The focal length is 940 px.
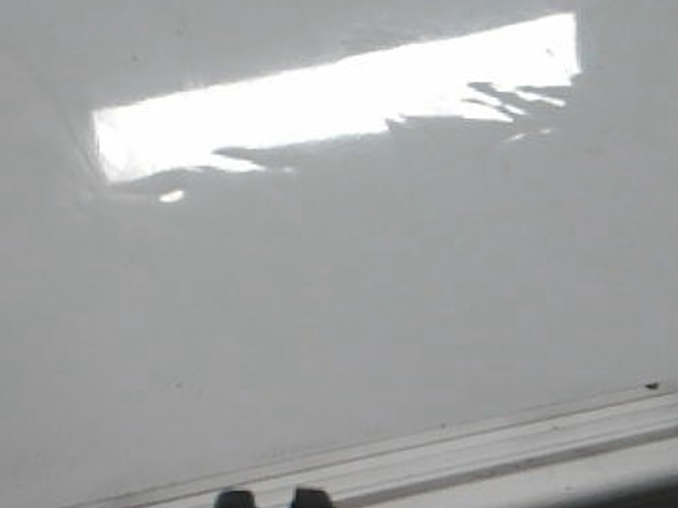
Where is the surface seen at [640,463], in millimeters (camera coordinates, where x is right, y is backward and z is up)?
(55, -175, -38)

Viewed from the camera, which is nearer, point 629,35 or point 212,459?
point 212,459

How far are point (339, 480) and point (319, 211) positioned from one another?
0.172 ft

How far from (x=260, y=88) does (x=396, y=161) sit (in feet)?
0.102

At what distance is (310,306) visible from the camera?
0.176 m

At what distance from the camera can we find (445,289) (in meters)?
0.184

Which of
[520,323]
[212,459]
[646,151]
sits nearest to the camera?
[212,459]

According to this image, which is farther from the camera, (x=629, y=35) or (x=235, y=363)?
(x=629, y=35)

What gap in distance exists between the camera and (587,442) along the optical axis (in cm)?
17.6

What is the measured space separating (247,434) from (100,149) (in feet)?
0.201

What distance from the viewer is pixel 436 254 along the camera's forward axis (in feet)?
0.612

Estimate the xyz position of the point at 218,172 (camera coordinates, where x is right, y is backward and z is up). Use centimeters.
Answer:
(-2.3, -18.2, 1.6)

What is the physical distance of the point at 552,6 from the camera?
0.704ft

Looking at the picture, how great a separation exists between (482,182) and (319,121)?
1.39 inches

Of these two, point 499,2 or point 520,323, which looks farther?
point 499,2

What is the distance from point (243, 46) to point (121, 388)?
0.246ft

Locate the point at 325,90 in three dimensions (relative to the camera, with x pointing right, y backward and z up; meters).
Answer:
(-0.003, -0.194, 0.033)

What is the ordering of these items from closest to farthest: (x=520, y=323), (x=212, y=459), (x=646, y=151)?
(x=212, y=459), (x=520, y=323), (x=646, y=151)

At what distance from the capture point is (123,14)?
0.189 metres

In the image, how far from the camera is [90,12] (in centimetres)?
18.8

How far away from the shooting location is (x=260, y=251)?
0.178 meters

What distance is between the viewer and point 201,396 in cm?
16.5
